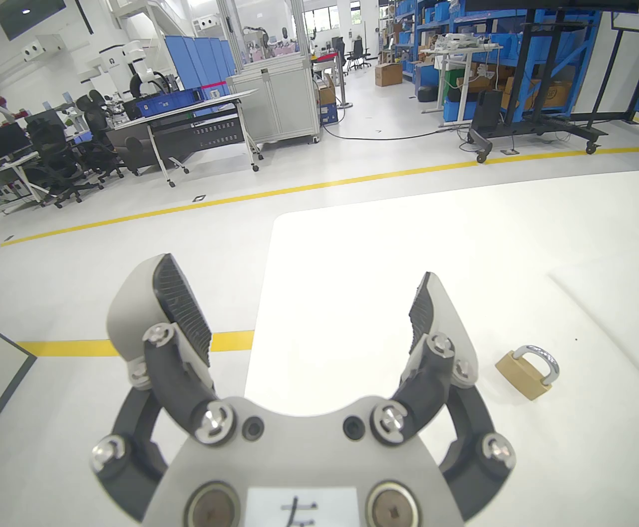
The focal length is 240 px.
Give the depth of the padlock at (527,373) relative to the camera. -> 0.22 m
Identify whichever of point (48,295) and point (271,408) lies farther from the camera. -> point (48,295)
Tell me how far into the scene point (190,224) sits, measured from the camera. -> 2.07 m
I want to know how far point (55,181) is from the camera. -> 3.10 m
I want to know how far point (347,159) is from the camera. -> 2.48 m
